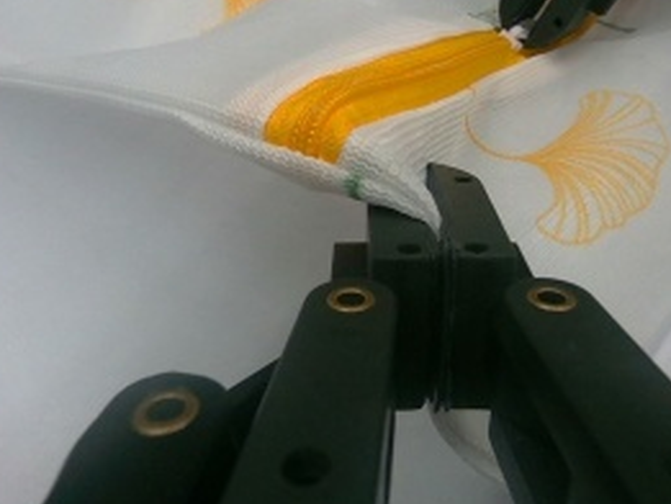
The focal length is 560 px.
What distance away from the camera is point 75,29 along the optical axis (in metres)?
0.19

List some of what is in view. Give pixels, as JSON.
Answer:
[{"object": "zipper", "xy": [392, 96]}]

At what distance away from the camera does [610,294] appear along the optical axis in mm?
140

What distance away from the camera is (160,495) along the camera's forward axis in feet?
0.17

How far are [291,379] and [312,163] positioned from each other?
0.173 feet

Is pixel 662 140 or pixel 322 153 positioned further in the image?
pixel 662 140

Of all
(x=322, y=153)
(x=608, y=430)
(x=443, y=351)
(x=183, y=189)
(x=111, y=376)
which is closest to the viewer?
(x=608, y=430)

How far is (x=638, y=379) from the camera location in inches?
2.32

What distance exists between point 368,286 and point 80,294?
93 mm

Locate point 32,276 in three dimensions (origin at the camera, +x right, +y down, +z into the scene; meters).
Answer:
(-0.076, 0.006, 0.148)

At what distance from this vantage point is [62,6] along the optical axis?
0.641ft

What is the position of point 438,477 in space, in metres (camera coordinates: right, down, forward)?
(0.022, 0.048, 0.120)

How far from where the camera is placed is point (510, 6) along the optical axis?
16.9 centimetres

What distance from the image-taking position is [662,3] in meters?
0.19

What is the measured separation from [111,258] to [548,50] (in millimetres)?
147

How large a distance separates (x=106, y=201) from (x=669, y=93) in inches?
7.00

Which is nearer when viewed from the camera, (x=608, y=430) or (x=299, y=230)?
(x=608, y=430)

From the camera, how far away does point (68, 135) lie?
0.562ft
